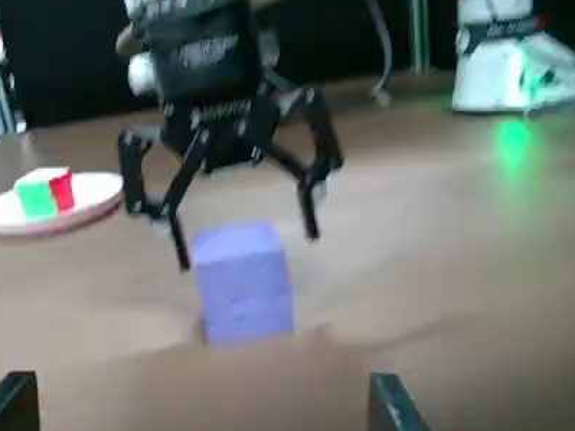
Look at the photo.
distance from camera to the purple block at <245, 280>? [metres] From where the picture was taken, the purple block at <245, 280> is about 0.361 m away.
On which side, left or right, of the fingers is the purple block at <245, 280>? To reach the purple block at <245, 280>, the hand has to go right.
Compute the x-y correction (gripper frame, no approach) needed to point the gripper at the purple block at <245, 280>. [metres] In the gripper's own frame, pointing the fingers straight at the purple block at <245, 280> calls for a shift of 0.011 m right and 0.027 m down.
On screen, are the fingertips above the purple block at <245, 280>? No.
